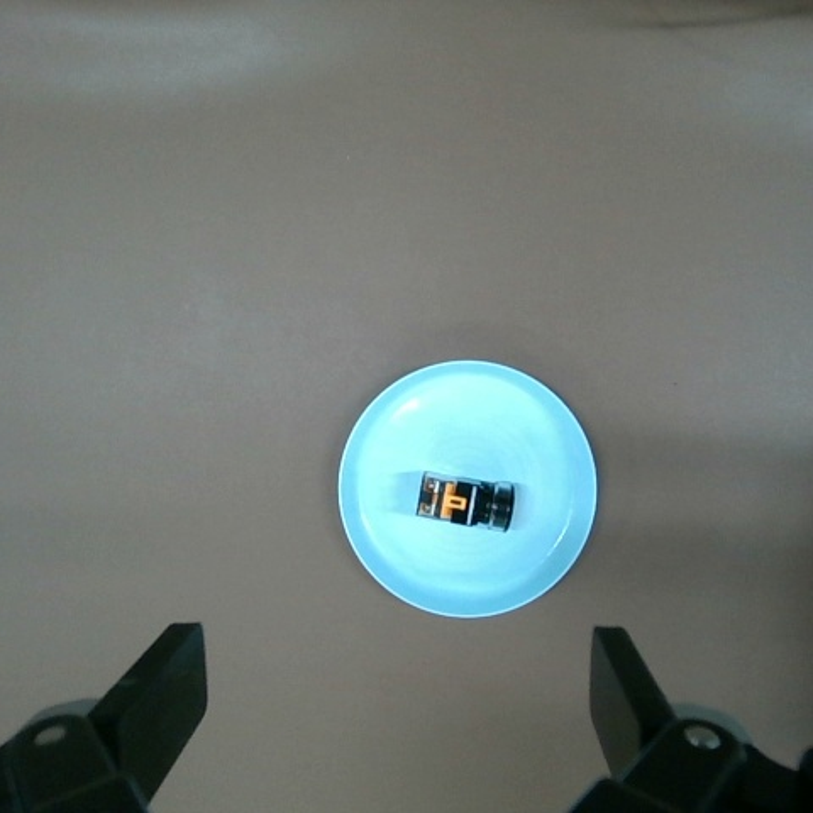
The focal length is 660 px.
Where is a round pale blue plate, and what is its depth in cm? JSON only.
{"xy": [458, 419], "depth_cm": 48.6}
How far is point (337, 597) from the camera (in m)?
0.496
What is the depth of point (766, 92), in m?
0.477
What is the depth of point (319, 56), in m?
0.488
